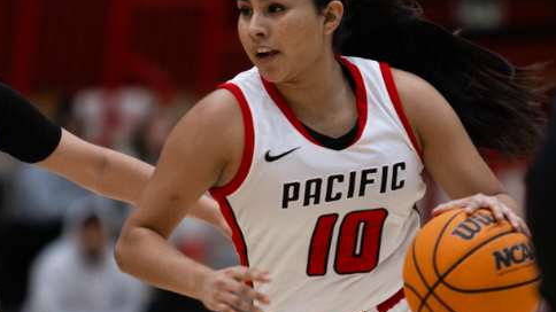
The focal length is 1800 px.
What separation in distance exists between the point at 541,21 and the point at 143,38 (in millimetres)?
3950

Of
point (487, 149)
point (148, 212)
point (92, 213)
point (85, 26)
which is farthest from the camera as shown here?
point (85, 26)

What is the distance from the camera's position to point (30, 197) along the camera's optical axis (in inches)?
618

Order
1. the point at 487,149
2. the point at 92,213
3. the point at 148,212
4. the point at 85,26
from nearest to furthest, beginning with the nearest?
the point at 148,212 → the point at 487,149 → the point at 92,213 → the point at 85,26

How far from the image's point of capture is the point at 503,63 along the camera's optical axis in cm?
754

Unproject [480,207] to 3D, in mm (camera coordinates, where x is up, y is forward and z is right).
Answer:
(-171, 6002, 677)

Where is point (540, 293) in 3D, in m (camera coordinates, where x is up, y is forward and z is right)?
(-0.32, 4.18, 0.61)

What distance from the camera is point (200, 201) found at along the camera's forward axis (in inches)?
281

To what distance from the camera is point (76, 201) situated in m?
15.8

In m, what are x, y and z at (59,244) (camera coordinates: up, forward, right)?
(-0.73, 14.91, -1.81)

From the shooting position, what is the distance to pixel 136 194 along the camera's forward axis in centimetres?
701

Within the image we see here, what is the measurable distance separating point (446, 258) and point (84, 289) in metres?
8.90

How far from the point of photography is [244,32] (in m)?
6.29

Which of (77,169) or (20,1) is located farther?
(20,1)

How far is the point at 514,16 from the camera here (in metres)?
17.5

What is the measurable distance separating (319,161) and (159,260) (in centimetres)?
83

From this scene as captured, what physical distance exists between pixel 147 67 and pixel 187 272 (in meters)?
11.8

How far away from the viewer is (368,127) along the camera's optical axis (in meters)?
6.58

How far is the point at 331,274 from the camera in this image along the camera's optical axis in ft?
21.5

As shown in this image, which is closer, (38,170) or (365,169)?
(365,169)

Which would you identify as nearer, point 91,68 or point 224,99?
point 224,99

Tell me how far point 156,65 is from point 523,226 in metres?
12.0

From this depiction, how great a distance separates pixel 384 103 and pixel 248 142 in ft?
2.10
